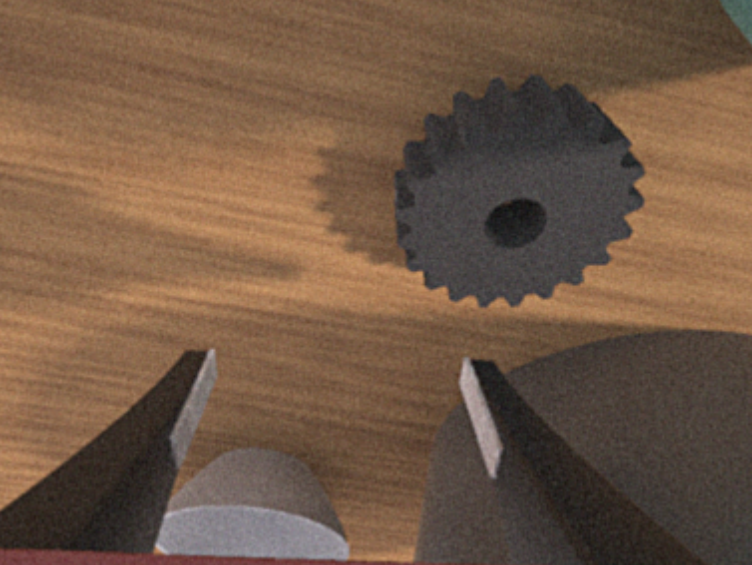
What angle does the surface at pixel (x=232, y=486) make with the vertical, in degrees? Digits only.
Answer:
27
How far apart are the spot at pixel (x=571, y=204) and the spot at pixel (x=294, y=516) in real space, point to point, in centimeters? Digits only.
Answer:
16
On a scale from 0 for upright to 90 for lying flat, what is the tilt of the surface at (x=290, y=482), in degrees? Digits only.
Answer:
31
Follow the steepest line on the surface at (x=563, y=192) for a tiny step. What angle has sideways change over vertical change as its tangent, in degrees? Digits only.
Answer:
90
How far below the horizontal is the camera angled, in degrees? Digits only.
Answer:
48
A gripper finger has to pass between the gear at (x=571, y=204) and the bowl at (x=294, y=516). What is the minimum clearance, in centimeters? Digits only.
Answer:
12
